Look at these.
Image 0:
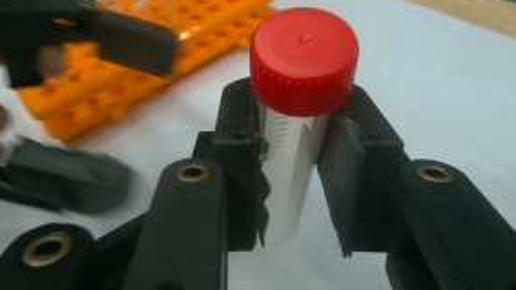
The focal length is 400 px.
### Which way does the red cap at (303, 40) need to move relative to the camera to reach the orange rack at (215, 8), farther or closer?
farther

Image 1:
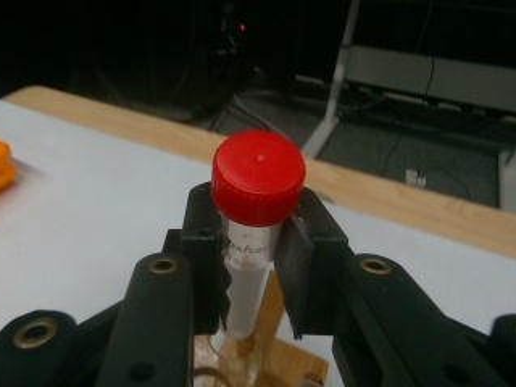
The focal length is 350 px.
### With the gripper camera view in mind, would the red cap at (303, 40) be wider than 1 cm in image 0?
yes

